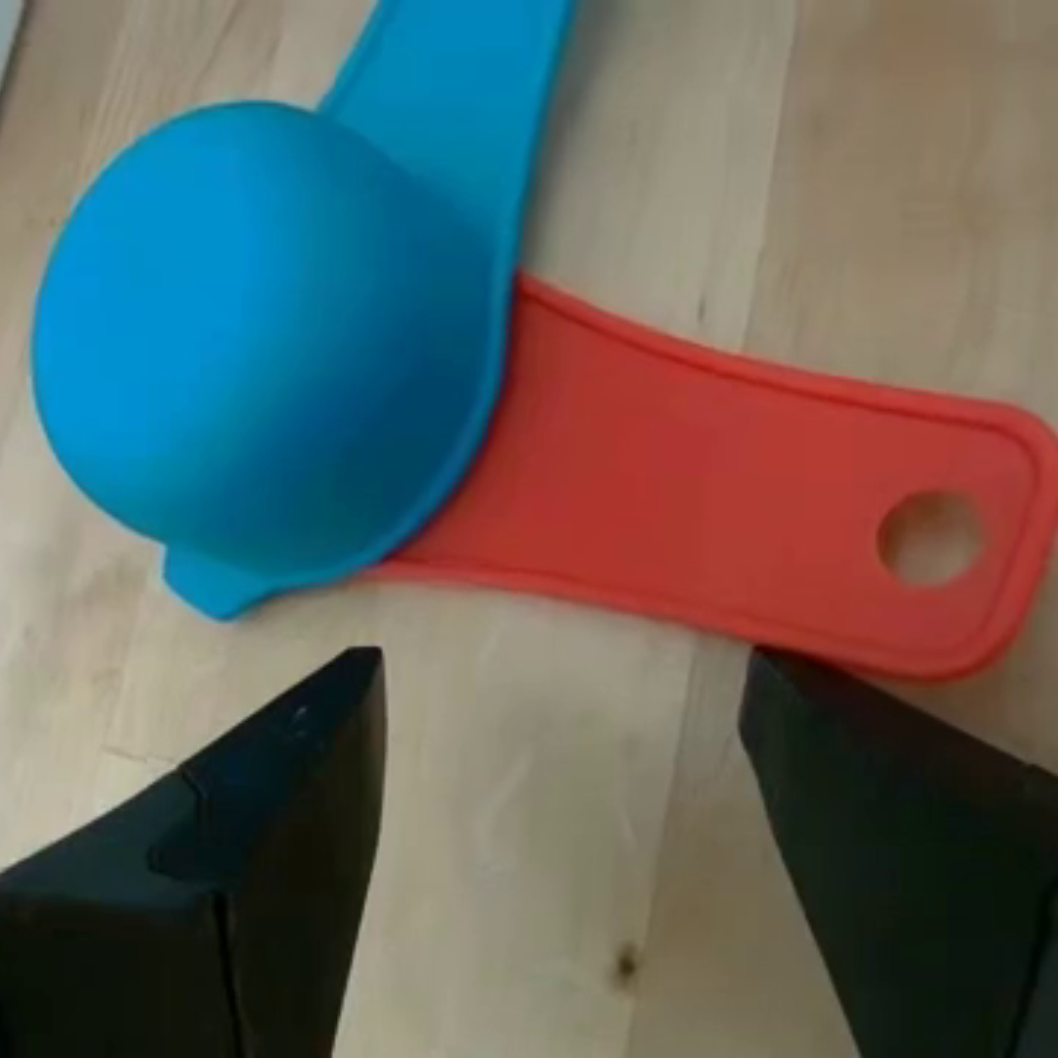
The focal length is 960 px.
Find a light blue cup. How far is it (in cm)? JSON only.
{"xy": [271, 327], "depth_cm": 11.6}
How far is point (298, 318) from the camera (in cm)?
11.6
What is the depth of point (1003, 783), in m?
0.07
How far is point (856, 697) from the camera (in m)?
0.09
